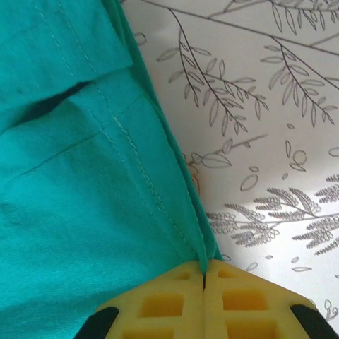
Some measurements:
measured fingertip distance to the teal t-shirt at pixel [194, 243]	14 mm.
